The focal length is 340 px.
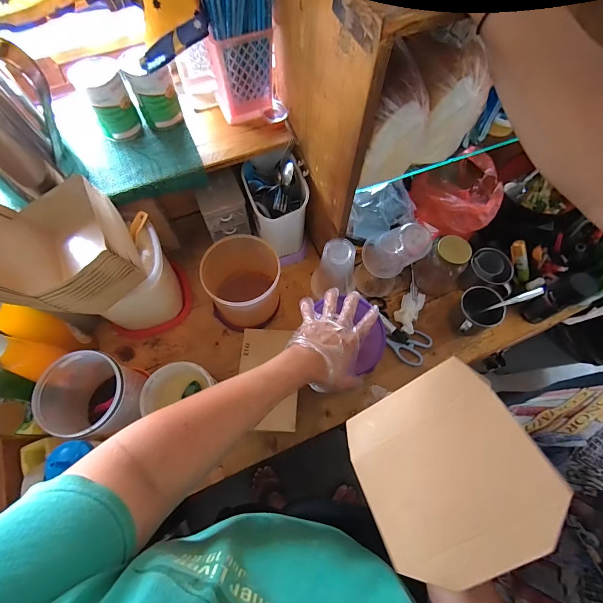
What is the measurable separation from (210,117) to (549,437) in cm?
75.7

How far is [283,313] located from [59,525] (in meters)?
0.534

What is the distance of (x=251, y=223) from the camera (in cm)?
75.7

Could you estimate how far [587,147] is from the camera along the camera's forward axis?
1.135ft

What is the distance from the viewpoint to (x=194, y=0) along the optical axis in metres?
0.470

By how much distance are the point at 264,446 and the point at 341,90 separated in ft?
1.928

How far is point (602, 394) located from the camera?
0.420m

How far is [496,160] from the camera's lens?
0.706 m

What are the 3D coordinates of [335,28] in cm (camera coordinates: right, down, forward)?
(3.9, -30.8, 38.3)

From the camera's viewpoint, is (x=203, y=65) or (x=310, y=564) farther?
(x=203, y=65)

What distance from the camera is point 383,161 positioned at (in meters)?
0.480

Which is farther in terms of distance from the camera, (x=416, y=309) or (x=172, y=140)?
(x=416, y=309)

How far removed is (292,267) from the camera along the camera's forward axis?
2.565ft

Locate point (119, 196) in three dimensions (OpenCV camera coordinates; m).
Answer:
(-0.311, -0.180, 0.580)

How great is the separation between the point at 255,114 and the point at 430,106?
0.329 m

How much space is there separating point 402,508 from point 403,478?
29 millimetres

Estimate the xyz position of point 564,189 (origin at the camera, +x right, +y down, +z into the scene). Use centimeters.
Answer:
(29.3, -12.4, 37.8)

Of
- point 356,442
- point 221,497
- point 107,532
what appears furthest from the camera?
point 221,497

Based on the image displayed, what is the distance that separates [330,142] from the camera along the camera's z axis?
19.97 inches

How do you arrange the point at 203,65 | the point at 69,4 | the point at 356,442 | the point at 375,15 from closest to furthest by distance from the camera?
the point at 375,15, the point at 356,442, the point at 69,4, the point at 203,65

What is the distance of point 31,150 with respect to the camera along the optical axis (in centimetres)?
50.8

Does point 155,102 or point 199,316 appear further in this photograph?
point 199,316

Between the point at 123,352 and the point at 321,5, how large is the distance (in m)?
0.659
